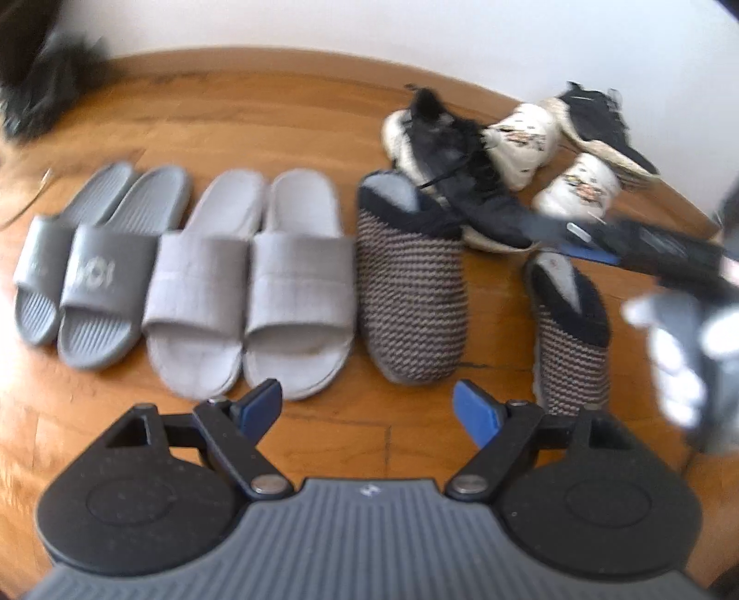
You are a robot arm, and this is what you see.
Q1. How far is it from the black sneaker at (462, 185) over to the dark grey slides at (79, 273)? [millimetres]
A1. About 386 millimetres.

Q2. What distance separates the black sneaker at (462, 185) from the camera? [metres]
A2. About 0.327 metres.

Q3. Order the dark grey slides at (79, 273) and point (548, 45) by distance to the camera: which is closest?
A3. The dark grey slides at (79, 273).

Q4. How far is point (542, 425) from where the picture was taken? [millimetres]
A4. About 84 millimetres.

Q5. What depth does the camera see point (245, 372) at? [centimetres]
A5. About 27.0 centimetres.

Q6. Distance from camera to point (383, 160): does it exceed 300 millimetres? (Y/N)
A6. Y.

